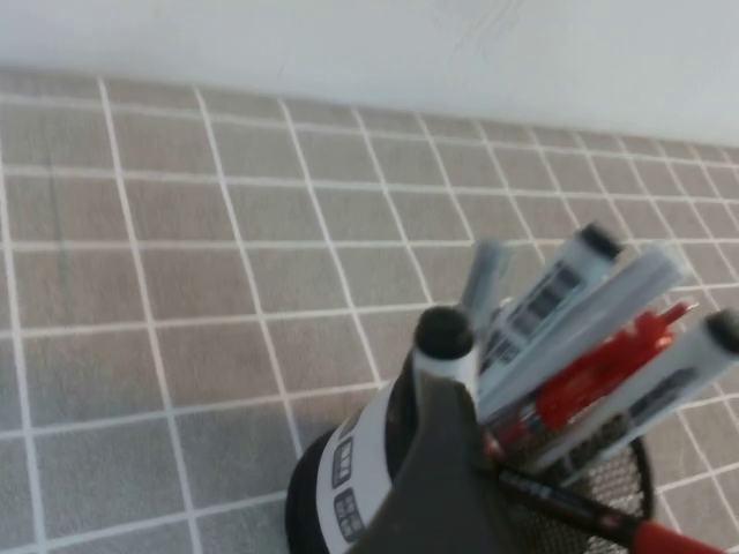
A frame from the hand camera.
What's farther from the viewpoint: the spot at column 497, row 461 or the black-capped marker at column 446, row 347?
The spot at column 497, row 461 is further away.
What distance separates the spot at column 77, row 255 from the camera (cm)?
Around 29.3 cm.
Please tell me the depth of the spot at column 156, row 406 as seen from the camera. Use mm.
Its depth is about 270 mm.
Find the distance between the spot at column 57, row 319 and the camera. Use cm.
I'd estimate 27.3 cm.
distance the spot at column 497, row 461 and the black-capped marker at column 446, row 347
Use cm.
Looks like 7.7 cm.
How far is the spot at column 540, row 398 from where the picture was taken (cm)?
Close to 23.3 cm.
